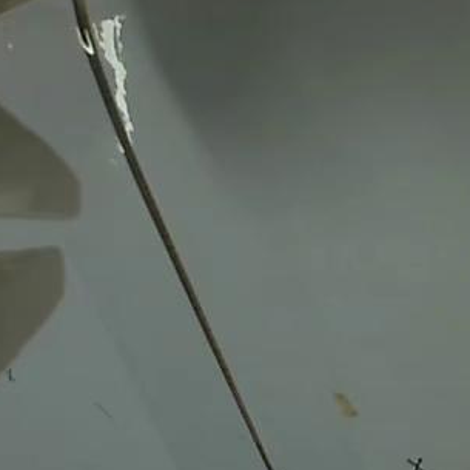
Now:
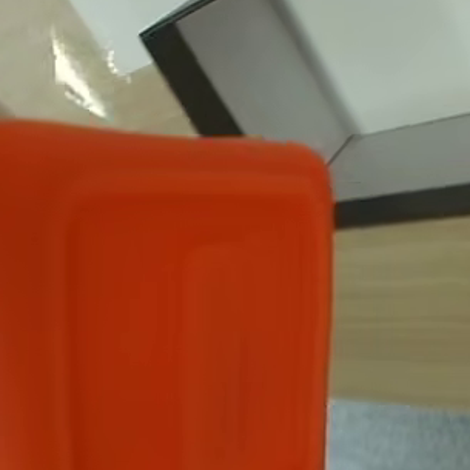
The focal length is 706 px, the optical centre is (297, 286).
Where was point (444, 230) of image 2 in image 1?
out of view
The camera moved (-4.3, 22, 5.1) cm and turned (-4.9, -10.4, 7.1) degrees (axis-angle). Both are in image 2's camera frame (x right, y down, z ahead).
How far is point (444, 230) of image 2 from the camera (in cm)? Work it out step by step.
Match in image 1: out of view, so can't triangulate
Depth by eye ≈ 29.1 cm
